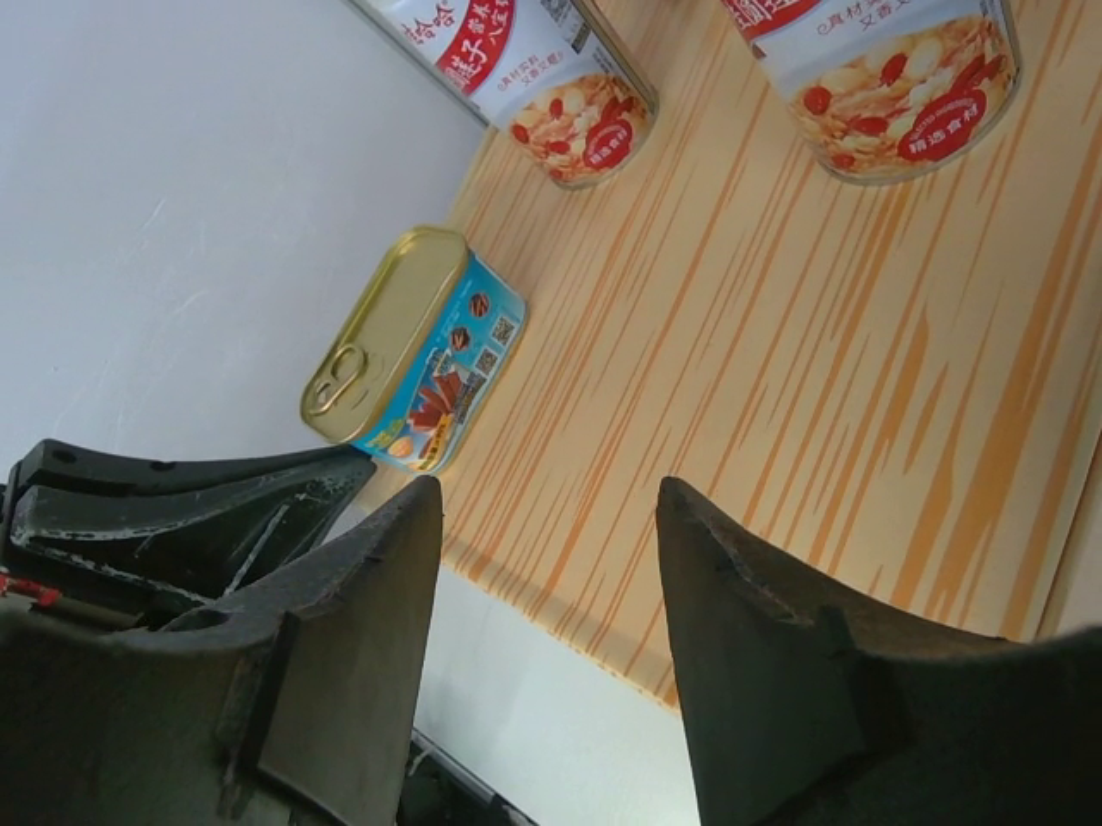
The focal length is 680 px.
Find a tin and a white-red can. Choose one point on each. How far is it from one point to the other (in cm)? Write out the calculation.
Tin: pixel (415, 360), depth ≈ 26.6 cm
White-red can: pixel (541, 64), depth ≈ 26.1 cm
Difference across the image ≈ 12.6 cm
Depth difference = 26.6 - 26.1 = 0.5 cm
Total distance = sqrt(difference across the image^2 + depth difference^2) = sqrt(12.6^2 + 0.5^2) = 12.6 cm
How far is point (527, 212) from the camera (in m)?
0.338
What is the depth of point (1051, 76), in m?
0.194
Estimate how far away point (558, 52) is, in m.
0.262
